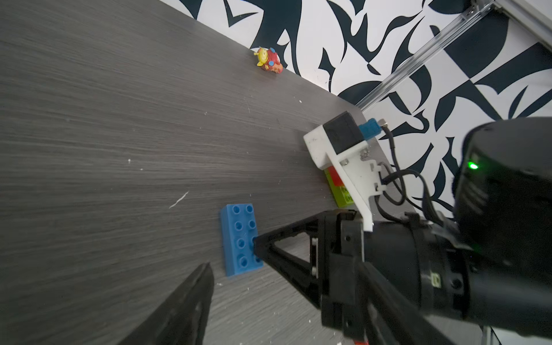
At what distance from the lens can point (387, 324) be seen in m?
0.069

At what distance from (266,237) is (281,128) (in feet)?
0.795

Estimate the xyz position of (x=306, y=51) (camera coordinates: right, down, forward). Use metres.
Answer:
(0.069, -0.291, 0.526)

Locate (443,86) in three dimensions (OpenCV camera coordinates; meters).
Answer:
(0.549, -0.253, 0.651)

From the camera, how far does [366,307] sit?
0.279 ft

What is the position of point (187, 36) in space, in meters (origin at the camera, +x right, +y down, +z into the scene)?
(-0.165, -0.213, 0.339)

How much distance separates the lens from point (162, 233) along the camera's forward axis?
175mm

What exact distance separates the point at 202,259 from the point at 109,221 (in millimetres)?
82

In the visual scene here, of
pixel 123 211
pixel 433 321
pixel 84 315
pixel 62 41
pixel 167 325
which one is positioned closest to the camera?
pixel 167 325

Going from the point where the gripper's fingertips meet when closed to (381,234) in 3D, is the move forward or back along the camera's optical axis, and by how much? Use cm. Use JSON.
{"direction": "forward", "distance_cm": 4.3}

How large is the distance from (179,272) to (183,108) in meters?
0.188

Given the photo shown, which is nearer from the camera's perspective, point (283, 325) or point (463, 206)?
point (463, 206)

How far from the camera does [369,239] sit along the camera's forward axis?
0.138 m

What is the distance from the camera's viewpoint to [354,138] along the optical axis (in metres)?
0.164

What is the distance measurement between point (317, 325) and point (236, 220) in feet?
0.502

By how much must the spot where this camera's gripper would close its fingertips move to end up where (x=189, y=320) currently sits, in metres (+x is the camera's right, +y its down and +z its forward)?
(-0.037, 0.007, -0.019)

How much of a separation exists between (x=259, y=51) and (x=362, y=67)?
1.318 feet

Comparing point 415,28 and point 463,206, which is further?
point 415,28

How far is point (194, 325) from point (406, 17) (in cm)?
75.3

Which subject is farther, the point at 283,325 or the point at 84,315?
the point at 283,325

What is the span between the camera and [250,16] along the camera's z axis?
413 millimetres

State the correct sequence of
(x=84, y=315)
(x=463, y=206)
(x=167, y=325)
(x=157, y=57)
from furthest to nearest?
(x=157, y=57) > (x=84, y=315) > (x=463, y=206) > (x=167, y=325)

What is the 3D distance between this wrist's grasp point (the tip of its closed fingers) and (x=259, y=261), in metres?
0.110

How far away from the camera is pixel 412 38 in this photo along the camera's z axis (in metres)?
0.606

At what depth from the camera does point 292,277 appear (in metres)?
0.160

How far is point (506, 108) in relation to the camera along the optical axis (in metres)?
0.546

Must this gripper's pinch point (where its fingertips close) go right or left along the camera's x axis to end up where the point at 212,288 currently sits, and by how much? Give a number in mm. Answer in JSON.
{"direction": "left", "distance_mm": 35}
